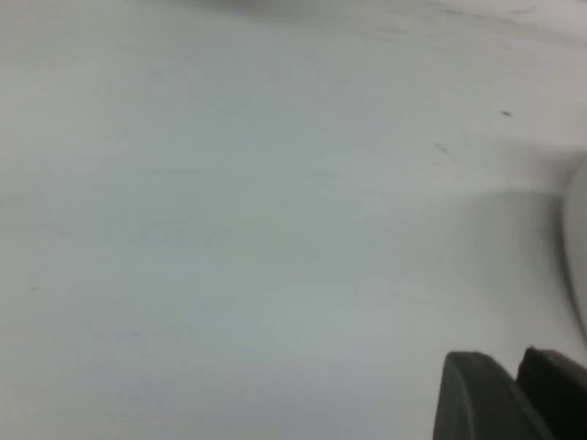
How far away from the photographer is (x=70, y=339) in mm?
228

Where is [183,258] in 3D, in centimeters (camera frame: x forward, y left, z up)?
(26.5, 4.4, -1.6)

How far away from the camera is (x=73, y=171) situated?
273 mm

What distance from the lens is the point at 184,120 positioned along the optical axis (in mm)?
313

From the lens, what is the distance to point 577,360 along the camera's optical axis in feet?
0.98

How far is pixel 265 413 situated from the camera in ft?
0.77

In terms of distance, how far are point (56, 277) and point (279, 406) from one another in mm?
95

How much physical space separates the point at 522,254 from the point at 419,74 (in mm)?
129

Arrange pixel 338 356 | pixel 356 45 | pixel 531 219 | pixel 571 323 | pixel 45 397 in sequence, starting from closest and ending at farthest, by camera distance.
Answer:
pixel 45 397 < pixel 338 356 < pixel 571 323 < pixel 531 219 < pixel 356 45

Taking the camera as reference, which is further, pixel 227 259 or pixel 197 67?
pixel 197 67

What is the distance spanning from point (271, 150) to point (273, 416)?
134mm

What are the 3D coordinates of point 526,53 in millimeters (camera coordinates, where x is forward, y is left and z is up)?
(461, -155, 112)

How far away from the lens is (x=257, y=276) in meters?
0.27

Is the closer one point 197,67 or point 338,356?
point 338,356

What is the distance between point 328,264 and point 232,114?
0.306ft

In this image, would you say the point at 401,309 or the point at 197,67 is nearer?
the point at 401,309

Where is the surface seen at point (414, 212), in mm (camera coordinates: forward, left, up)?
(327, -59, 4)

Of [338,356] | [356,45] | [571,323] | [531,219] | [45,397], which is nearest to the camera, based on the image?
[45,397]

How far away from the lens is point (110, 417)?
0.708 feet

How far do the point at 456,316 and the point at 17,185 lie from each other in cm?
19.3

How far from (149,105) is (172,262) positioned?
0.294 feet

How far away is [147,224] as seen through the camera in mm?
269

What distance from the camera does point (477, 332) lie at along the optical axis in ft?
0.96
